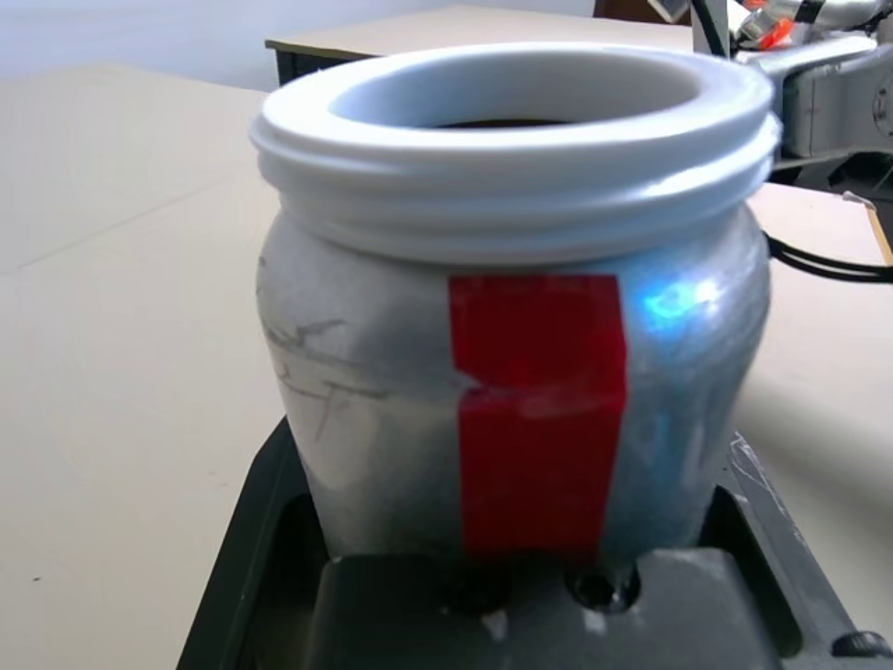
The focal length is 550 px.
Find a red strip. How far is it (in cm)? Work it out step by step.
Position in the image: (540, 345)
Edges: (458, 418), (622, 416)
Apparent size = √((622 - 458)² + (418 - 416)²) = 164 px
Physical size ≈ 1.6 cm
Distance from the camera = focal length × physical size / apparent size = 550 × 1.6 / 164 = 5.4 cm
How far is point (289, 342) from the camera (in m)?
0.06
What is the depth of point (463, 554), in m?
0.06
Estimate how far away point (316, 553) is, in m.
0.08
